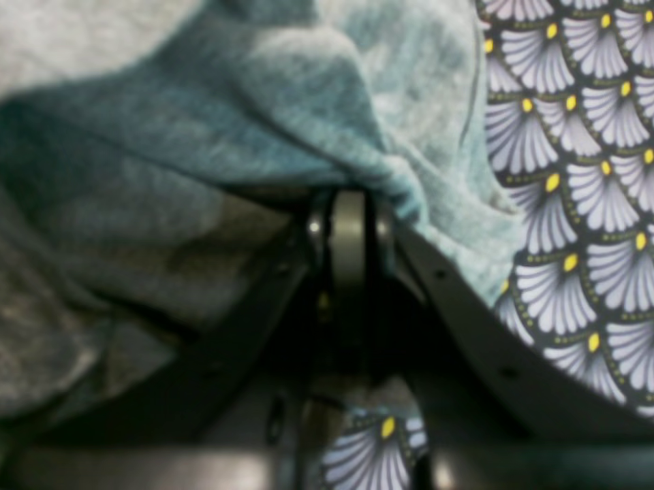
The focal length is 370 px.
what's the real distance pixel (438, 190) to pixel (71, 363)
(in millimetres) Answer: 108 mm.
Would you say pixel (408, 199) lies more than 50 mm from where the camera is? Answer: Yes.
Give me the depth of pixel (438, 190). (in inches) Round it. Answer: 4 in.
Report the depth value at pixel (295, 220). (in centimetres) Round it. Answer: 10 cm.
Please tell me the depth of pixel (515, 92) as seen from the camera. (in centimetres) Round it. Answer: 13 cm.
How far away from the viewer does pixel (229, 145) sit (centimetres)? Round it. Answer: 10 cm.
